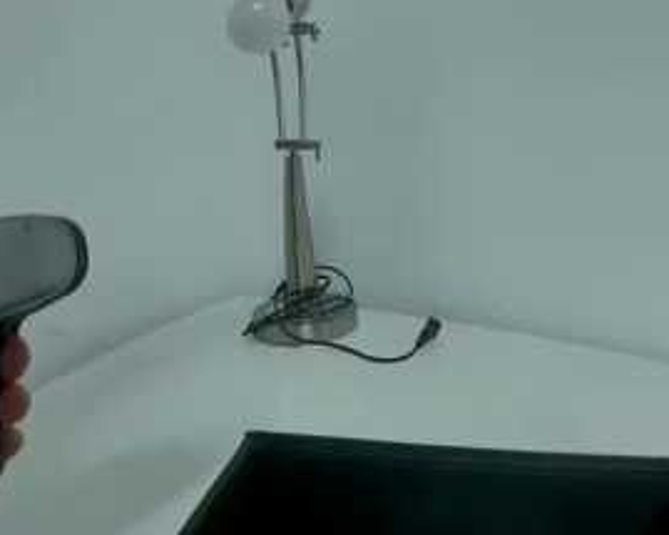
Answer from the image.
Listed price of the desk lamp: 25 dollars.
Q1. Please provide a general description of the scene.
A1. A metallic lamp with a rounded white top stands on a white surface near the corner of pale walls, with a dark cable wound around its base and a plug lying beside it. A large black, box-like object occupies the lower part of the view. At the left edge, the fingers of a hand are visible beneath a grey object with a dark rim.

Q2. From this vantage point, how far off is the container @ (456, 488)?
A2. 5.0 in

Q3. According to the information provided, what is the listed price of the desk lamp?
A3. 25 dollars

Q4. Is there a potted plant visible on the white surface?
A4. No, there is no potted plant visible on the white surface.

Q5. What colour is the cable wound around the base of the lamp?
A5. Black

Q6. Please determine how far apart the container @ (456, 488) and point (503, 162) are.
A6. 18.1 in

